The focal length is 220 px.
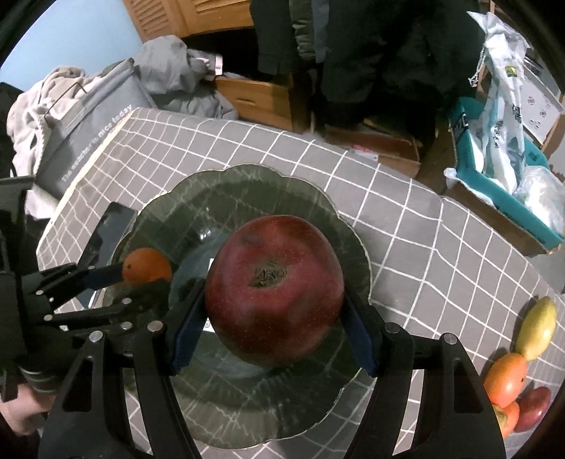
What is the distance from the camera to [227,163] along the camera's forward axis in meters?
0.252

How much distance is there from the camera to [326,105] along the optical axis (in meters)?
0.569

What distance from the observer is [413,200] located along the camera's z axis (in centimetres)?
18.4

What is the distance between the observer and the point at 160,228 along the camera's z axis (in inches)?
8.41

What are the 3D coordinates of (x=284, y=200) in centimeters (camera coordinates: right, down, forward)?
(0.9, -2.2, 17.6)

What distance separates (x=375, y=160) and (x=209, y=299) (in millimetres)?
535

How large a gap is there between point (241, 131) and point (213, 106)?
55.8 cm

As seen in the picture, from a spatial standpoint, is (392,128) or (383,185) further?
(392,128)

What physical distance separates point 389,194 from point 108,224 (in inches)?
14.35

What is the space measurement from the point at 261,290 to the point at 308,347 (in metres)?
0.035

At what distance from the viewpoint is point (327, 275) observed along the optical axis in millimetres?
83

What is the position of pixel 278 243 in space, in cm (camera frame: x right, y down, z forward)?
(0.2, 0.6, 8.4)

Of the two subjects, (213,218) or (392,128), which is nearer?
(213,218)

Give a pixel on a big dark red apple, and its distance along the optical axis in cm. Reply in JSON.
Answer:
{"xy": [274, 293], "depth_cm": 7.6}

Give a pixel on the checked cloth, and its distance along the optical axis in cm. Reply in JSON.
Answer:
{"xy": [423, 247], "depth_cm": 16.2}

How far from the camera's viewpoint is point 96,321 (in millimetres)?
89

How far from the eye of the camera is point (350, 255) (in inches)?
5.19

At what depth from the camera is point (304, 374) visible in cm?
14.6

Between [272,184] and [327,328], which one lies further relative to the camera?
[272,184]
